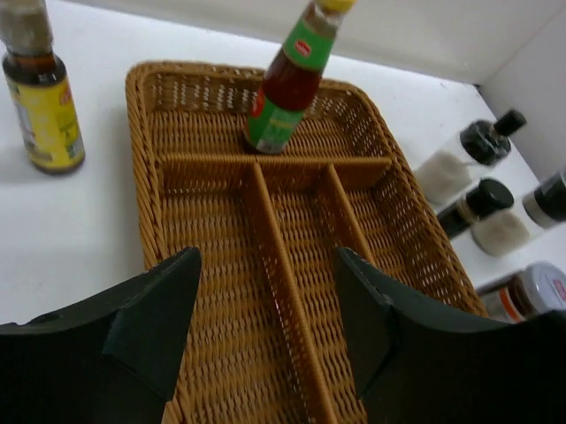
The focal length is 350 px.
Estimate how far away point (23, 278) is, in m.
0.261
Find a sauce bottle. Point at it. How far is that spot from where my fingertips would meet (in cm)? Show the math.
Where the fingertips would meet: pixel (265, 255), depth: about 14.9 cm
Sauce bottle: pixel (294, 75), depth: about 30.1 cm
Ahead = object depth - fingertip depth = 30.1 - 14.9 = 15.2 cm
Right of the fingertips: about 2.0 cm
Down from the fingertips: about -14.1 cm
Straight-line distance = sqrt(ahead^2 + right^2 + down^2) = sqrt(15.2^2 + 2.0^2 + (-14.1)^2) = 20.8 cm
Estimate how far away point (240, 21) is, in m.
0.535
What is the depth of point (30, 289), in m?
0.259
